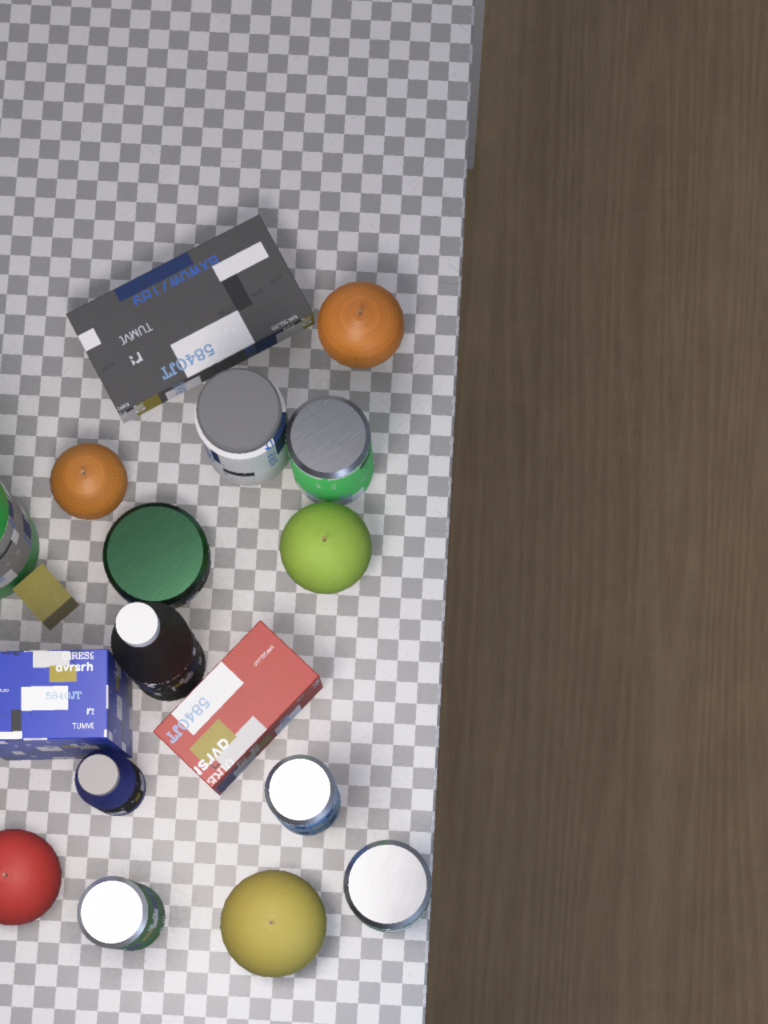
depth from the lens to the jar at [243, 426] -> 189 cm.
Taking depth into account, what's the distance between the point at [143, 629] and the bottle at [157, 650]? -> 5 cm.
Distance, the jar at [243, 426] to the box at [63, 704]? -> 25 cm.
